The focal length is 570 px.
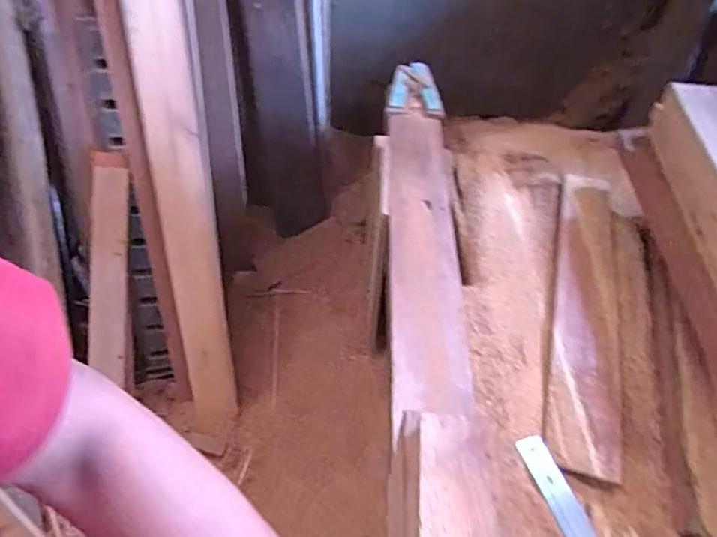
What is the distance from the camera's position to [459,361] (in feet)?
3.071

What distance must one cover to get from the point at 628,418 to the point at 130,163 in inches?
47.24

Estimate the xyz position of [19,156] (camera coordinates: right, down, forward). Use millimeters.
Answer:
(-858, -283, 1440)

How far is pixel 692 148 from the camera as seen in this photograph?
1229mm

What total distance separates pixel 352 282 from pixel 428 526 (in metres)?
1.375

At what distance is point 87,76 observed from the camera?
1335 mm

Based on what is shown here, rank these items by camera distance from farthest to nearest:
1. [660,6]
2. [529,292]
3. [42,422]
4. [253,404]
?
[660,6]
[253,404]
[529,292]
[42,422]

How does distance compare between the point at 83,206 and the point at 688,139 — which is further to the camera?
the point at 83,206

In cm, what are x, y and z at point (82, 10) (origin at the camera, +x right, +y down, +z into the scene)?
(-61.4, -57.4, 127.0)

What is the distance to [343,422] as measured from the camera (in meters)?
1.608

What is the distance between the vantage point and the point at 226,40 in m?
1.559

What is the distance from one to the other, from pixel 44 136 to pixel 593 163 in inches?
59.37

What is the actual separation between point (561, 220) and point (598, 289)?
24.2 cm

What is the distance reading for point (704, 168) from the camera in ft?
3.890

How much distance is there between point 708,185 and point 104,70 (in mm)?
1329

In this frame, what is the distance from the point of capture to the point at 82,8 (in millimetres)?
1268

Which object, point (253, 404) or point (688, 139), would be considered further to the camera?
point (253, 404)

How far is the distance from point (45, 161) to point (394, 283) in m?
0.970

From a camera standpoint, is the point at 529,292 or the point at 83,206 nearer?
the point at 529,292

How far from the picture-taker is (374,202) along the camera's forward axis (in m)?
1.999

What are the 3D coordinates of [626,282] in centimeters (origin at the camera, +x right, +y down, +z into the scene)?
(54.7, 2.8, 116.3)

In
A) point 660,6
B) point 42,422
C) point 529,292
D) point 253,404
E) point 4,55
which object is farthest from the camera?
point 660,6

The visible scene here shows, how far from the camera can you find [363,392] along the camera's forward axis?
1644mm
